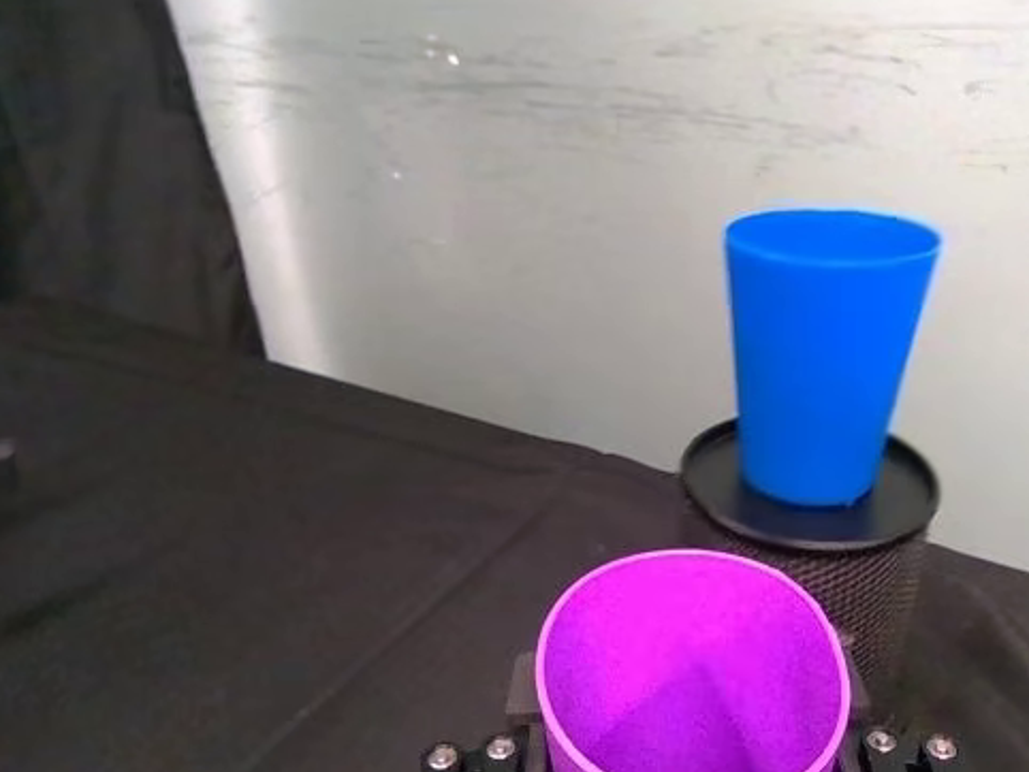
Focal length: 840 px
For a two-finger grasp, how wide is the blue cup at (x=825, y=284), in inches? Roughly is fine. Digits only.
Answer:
2
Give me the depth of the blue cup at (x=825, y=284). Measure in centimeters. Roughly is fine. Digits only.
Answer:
22
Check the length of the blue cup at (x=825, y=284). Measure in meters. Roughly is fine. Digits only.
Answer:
0.09
